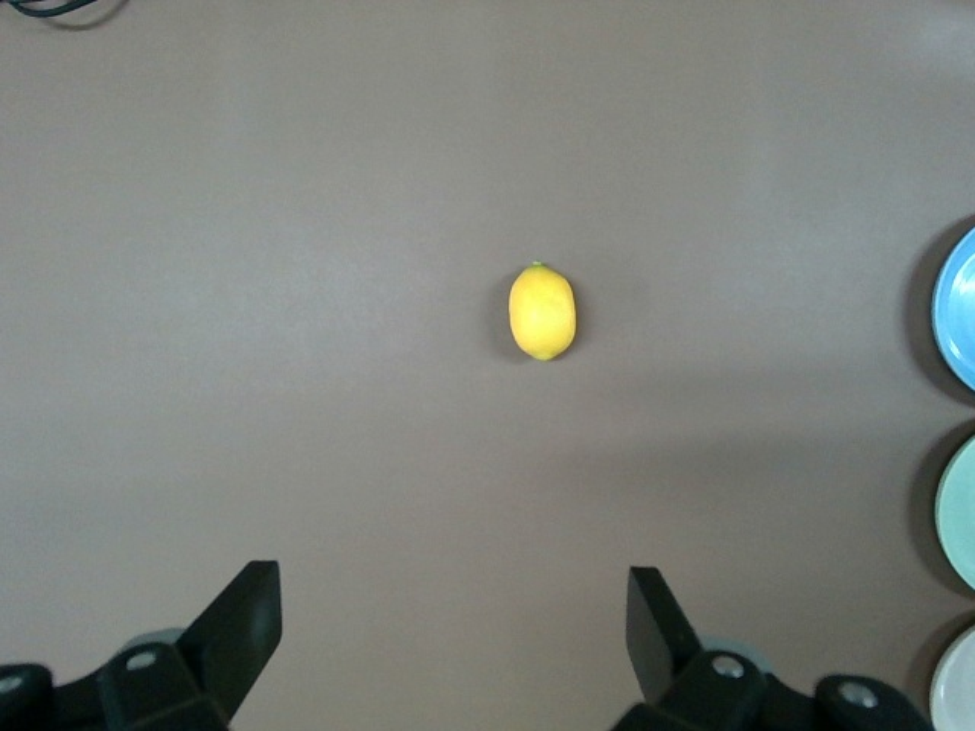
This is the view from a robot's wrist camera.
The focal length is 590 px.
What lateral and vertical jog brings the TCP onto the line toward the lemon (centimetres)? Tell me briefly.
5.1 centimetres to the right and 9.0 centimetres up, roughly.
Distance from the jaw tips to the lemon along the approach axis (centimetres)? Tell me briefly.
36.1 centimetres from the fingertips.
